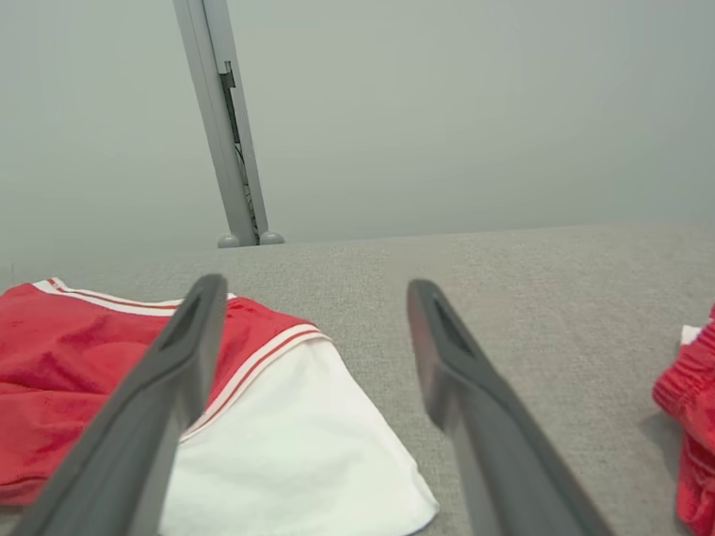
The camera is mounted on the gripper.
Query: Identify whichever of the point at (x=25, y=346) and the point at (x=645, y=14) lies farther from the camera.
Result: the point at (x=645, y=14)
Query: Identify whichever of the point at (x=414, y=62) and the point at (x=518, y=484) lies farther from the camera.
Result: the point at (x=414, y=62)
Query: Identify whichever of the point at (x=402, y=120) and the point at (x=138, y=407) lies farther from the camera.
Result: the point at (x=402, y=120)
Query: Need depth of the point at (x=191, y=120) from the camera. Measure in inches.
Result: about 25.4 in
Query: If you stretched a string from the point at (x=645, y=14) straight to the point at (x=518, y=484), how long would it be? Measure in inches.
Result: about 27.1 in
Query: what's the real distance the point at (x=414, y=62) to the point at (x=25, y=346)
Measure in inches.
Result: about 21.5 in
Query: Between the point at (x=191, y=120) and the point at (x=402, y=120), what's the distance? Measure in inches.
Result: about 11.8 in
